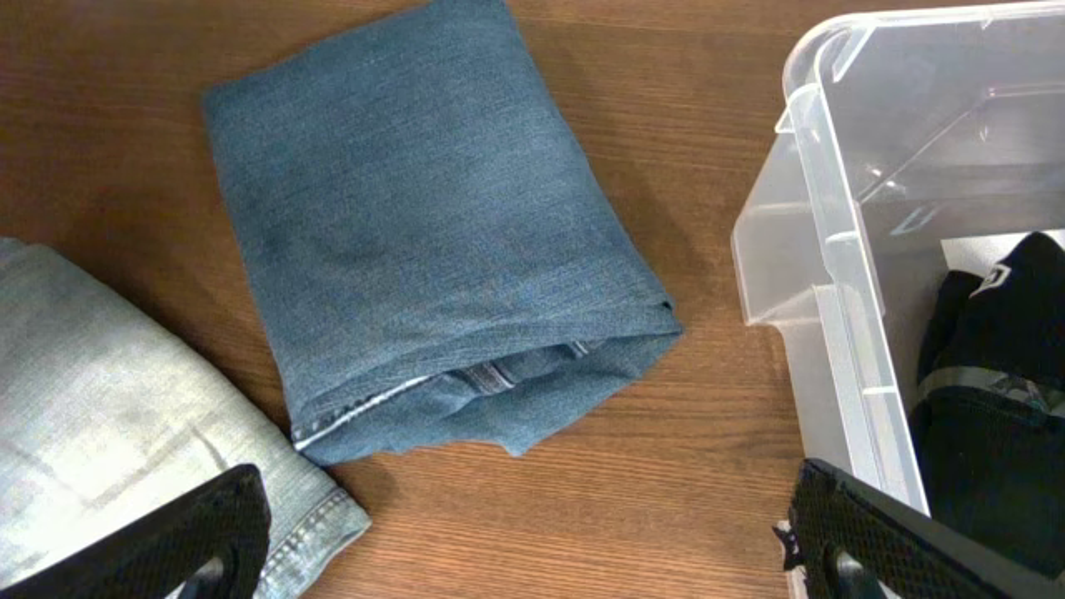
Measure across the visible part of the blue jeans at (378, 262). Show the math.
Actual size ≈ 18.3 cm
Endpoints: (258, 305), (596, 184)
Apparent size = sqrt((596 - 258)^2 + (305 - 184)^2) = 359 px
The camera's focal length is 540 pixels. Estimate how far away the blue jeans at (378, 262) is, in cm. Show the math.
Distance = focal length * actual size / apparent size = 540 * 18.3 / 359 = 27.5 cm
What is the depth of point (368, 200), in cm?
27.7
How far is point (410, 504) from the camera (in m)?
0.287
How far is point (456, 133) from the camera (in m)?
0.290
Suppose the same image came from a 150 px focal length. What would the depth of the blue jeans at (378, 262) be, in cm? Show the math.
Distance = focal length * actual size / apparent size = 150 * 18.3 / 359 = 7.6 cm
